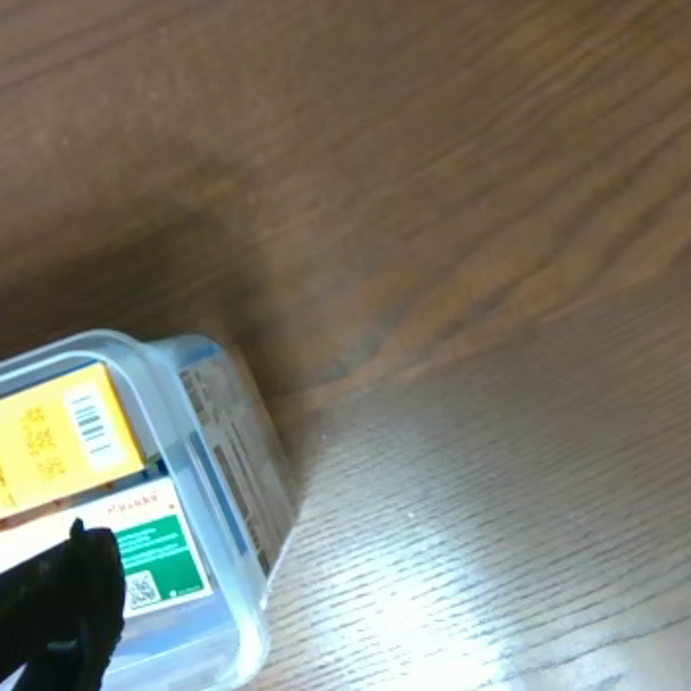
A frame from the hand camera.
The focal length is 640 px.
Q: How should the TCP move, along its own three axes, to reach the container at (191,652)?
A) left: 99 mm / up: 145 mm / forward: 109 mm
B) right: 99 mm / down: 145 mm / forward: 109 mm
C) right: 99 mm / up: 145 mm / forward: 109 mm
D) left: 99 mm / down: 145 mm / forward: 109 mm
A: D
Q: From fingertips to the yellow box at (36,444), what's the distance?
A) 101 mm
B) 186 mm
A: B
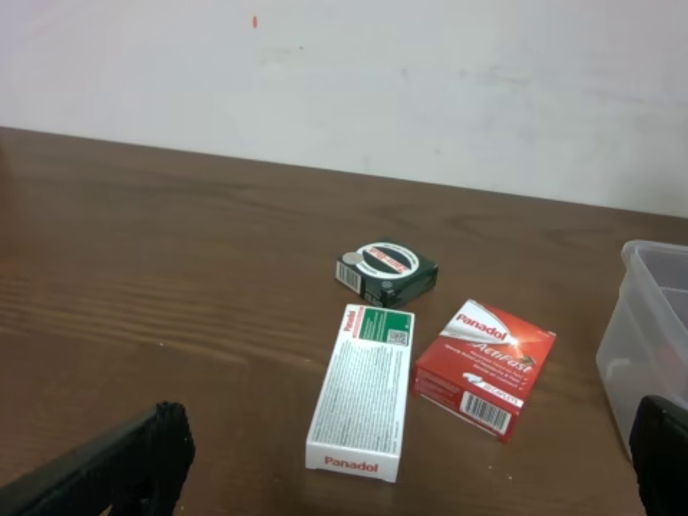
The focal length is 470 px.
Q: From fingertips to the red Panadol box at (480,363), what's the distance?
A) 436 mm
B) 215 mm
C) 306 mm
D) 151 mm
A: B
